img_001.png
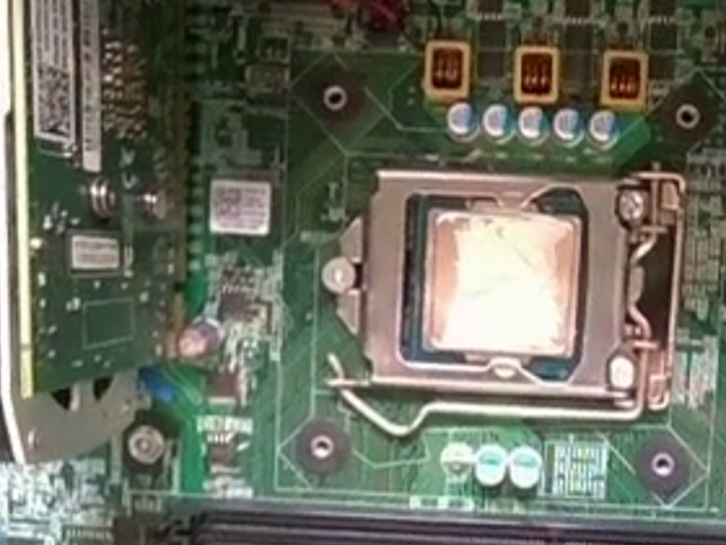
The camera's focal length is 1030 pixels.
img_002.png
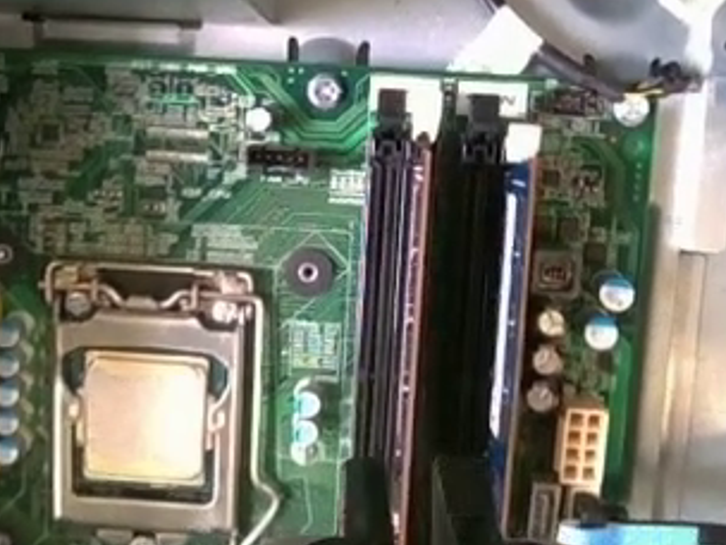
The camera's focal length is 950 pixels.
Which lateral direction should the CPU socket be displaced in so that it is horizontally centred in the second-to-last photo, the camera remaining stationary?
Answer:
Left.
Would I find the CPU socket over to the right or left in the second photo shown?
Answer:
Left.
